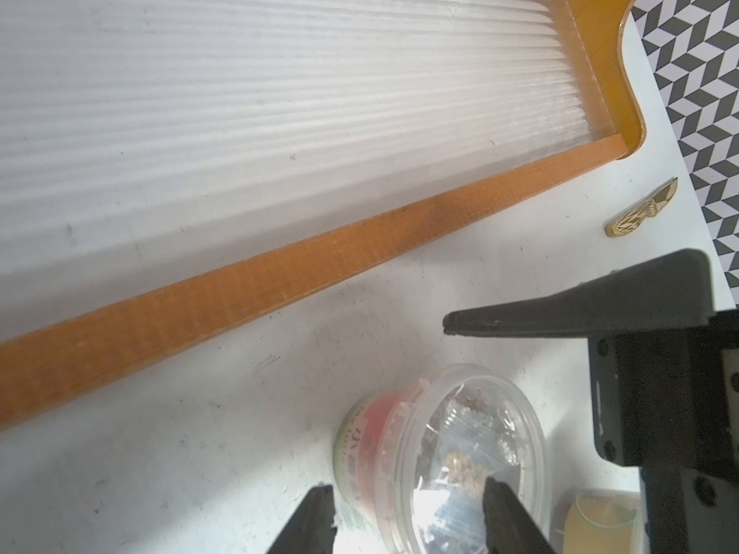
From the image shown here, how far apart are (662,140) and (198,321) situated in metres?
0.557

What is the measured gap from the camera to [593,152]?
30.6 centimetres

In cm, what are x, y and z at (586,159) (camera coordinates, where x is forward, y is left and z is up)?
(29.4, -17.7, 8.9)

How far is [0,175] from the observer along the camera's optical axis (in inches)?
4.93

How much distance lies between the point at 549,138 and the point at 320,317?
25.0 cm

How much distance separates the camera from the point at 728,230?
0.511 metres

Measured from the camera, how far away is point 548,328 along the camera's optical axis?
0.382ft

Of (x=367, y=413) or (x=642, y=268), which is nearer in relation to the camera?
(x=642, y=268)

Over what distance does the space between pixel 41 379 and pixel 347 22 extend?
21.0 centimetres

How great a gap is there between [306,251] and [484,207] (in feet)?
0.386

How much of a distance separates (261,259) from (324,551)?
0.308 feet

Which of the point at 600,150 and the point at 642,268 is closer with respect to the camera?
the point at 642,268

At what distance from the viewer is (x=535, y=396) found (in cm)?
23.8

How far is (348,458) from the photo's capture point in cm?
15.2

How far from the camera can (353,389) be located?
17.6 centimetres

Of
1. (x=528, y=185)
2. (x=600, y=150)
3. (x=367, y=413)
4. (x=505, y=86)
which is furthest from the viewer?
(x=600, y=150)

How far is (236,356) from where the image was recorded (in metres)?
0.154

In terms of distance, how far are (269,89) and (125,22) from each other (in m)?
0.058

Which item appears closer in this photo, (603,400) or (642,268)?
(642,268)

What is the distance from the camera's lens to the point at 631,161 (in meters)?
0.392

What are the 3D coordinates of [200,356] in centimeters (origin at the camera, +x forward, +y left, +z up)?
(14.7, 6.5, -2.9)

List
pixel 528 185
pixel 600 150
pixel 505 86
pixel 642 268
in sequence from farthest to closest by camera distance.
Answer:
pixel 600 150 > pixel 505 86 > pixel 528 185 > pixel 642 268

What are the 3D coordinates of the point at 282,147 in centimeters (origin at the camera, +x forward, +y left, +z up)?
(17.8, 4.0, 5.7)
